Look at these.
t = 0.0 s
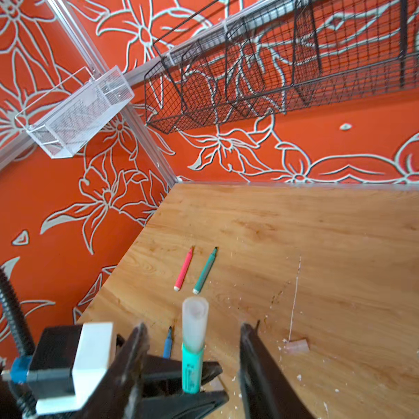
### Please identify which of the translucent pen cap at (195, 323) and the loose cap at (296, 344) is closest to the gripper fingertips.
The translucent pen cap

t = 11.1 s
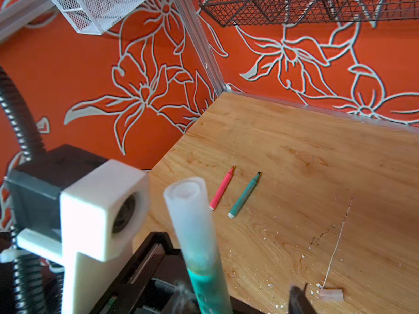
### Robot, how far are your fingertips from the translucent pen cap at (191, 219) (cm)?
4 centimeters

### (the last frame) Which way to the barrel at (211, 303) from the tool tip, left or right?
Left

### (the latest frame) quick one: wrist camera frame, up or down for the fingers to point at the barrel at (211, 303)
Down

